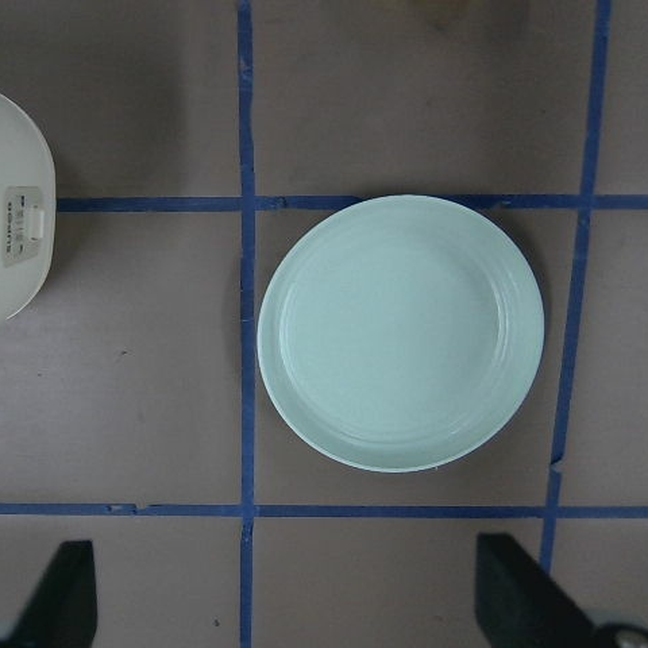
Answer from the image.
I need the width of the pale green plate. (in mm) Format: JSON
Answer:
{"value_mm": 202}
